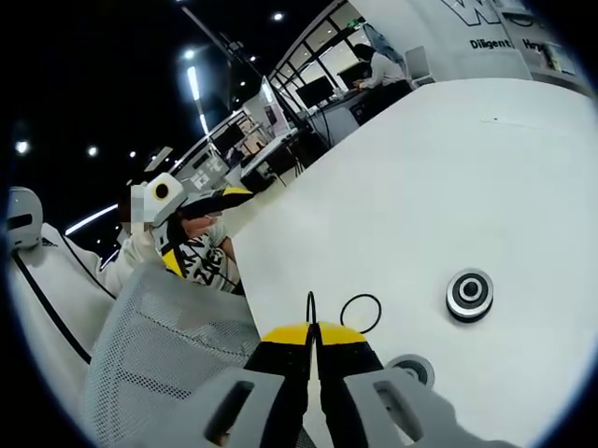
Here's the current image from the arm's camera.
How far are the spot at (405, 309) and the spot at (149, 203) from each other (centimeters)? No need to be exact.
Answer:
~35 centimeters.
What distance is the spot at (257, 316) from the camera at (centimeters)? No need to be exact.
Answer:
~26 centimeters.
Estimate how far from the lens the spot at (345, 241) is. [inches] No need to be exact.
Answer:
~10 inches.
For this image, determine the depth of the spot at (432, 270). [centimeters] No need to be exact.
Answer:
~16 centimeters.
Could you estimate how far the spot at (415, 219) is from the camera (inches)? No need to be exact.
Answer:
~9 inches.
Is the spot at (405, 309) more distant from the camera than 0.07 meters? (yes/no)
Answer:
Yes.
